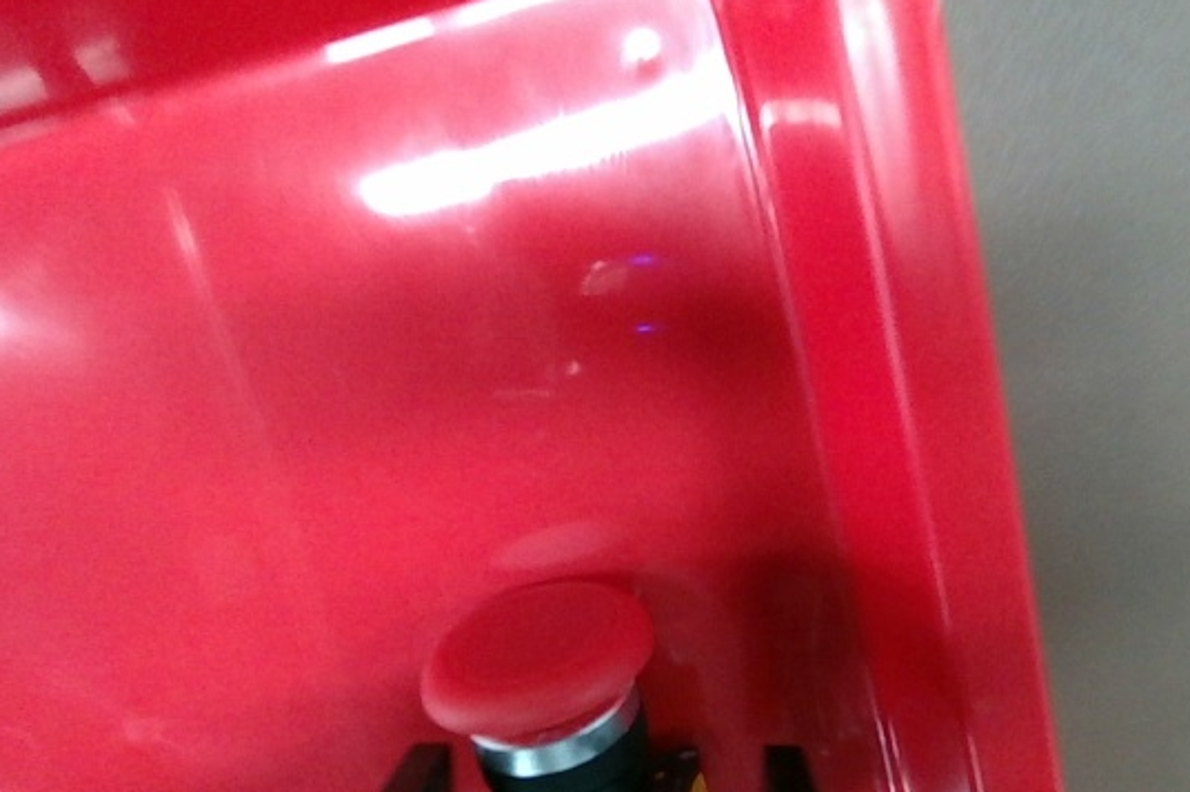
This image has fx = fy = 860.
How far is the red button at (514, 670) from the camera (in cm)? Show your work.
Real span ≈ 4.0 cm
Opposite edges: (421, 692), (653, 638)
Span in pixels = √((653 − 421)² + (692 − 638)²) = 238 px
Depth = focal length × real span / span in pixels = 860 × 4.0 / 238 = 14.5 cm
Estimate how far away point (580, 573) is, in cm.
15.5
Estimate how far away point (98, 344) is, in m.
0.146
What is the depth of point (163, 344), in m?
0.145
